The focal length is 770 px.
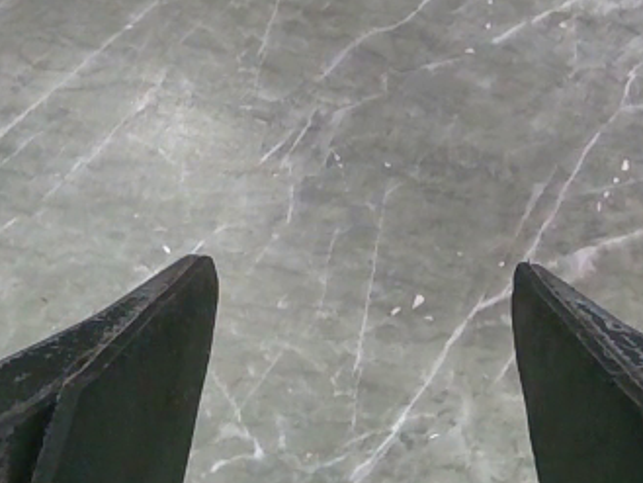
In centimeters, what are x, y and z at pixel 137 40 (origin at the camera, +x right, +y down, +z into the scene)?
(-9.4, -10.3, 39.0)

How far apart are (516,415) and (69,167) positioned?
0.250 metres

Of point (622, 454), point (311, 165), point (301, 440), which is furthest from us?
point (311, 165)

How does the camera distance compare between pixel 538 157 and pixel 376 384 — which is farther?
pixel 538 157

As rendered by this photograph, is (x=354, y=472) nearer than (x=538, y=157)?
Yes

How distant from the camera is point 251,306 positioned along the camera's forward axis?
37.2cm

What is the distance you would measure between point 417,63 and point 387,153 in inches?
2.18

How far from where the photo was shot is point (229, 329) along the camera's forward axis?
1.211ft

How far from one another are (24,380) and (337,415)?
28.9 centimetres

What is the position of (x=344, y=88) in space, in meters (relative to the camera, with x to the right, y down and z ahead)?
(0.013, -0.081, 0.401)

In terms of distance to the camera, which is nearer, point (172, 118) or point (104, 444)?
point (104, 444)

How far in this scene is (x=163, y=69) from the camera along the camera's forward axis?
389 mm

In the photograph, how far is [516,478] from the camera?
374 millimetres

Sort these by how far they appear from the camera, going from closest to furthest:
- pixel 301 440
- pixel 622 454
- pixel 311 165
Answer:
pixel 622 454
pixel 301 440
pixel 311 165

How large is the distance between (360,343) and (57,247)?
150 millimetres

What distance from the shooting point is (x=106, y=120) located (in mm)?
380

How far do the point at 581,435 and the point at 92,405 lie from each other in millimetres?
64

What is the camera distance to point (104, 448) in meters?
0.095

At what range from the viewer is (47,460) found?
3.11 inches

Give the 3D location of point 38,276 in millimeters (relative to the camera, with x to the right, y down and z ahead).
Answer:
(-130, 16, 362)

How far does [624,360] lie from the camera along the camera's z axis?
96 millimetres

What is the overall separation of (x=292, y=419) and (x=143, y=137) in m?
0.154

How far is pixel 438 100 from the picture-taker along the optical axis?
407 mm
